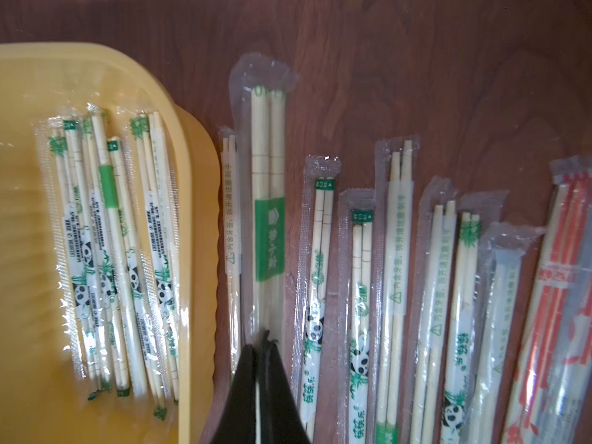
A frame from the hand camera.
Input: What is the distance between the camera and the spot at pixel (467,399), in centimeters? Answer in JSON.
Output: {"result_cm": 16}
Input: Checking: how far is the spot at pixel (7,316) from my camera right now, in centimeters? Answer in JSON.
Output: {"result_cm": 15}
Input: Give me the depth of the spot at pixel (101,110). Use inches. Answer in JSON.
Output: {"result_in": 6}
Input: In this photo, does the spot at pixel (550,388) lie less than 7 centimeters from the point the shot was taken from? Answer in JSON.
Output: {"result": false}
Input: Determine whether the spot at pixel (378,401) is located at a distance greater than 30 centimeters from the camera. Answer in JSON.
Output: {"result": false}
